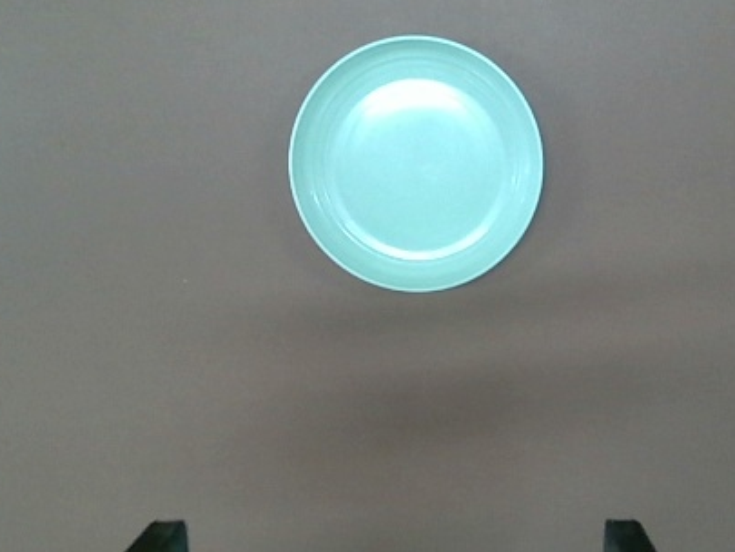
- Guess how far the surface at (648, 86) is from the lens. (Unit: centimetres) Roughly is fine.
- about 53 centimetres
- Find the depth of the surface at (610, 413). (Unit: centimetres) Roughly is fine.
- about 59 centimetres
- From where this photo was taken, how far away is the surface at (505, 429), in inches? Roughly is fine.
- about 24 inches
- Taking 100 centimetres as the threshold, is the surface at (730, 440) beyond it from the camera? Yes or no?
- no
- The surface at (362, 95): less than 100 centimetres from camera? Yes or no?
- yes
